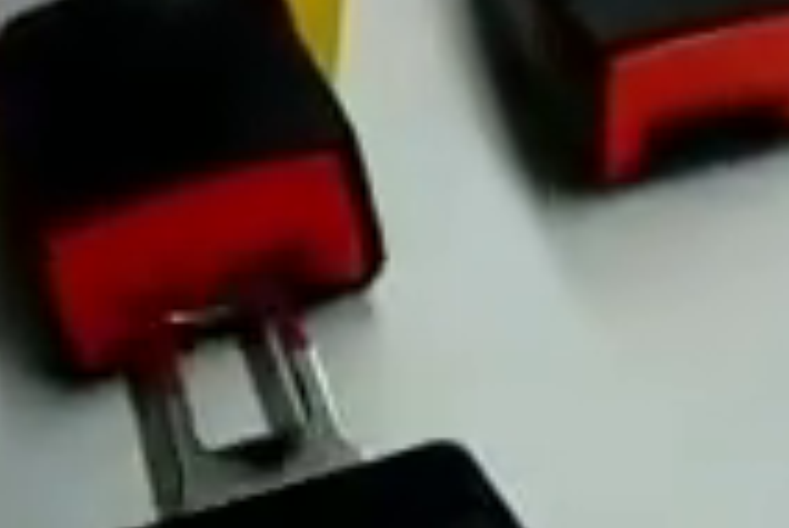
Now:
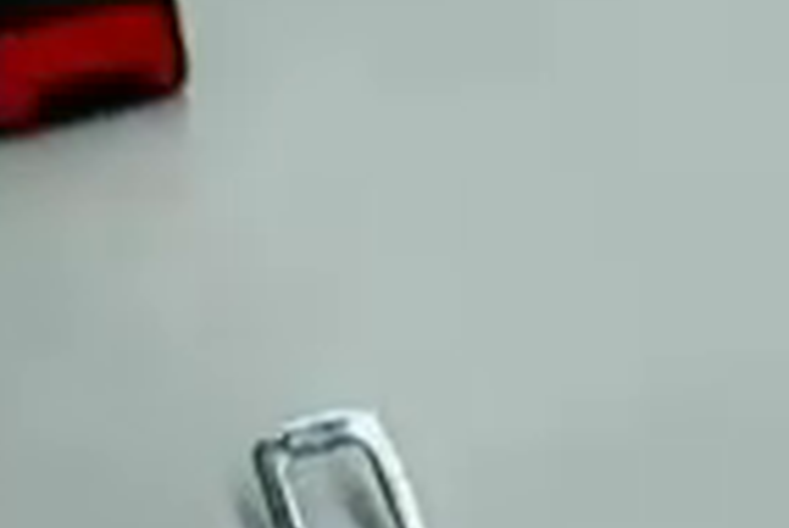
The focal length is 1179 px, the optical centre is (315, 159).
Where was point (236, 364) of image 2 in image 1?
out of view
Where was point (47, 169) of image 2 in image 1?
[703, 233]
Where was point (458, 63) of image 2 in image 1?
out of view
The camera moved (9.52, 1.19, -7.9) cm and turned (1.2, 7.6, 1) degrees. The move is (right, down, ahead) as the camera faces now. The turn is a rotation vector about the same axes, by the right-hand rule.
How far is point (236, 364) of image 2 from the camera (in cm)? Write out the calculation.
In image 1: out of view, so can't triangulate
Estimated depth ≈ 21.3 cm
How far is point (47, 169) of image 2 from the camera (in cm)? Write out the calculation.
In image 1: (703, 233)
Lens distortion: too large to triangulate
Estimated depth ≈ 25.6 cm
